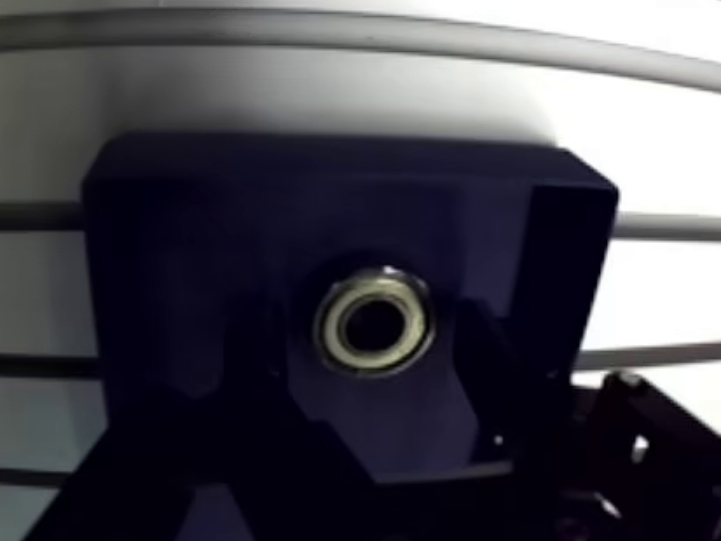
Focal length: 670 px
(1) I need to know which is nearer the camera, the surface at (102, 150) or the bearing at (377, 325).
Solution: The surface at (102, 150) is closer.
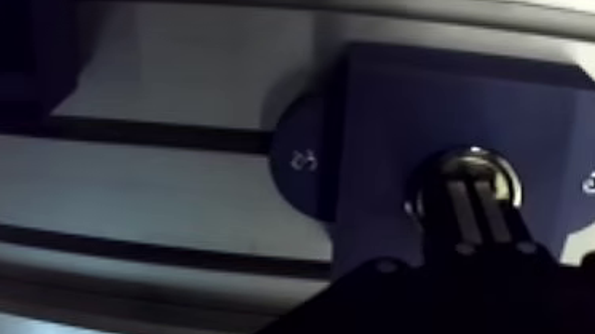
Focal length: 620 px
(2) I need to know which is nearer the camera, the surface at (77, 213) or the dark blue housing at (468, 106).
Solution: The dark blue housing at (468, 106) is closer.
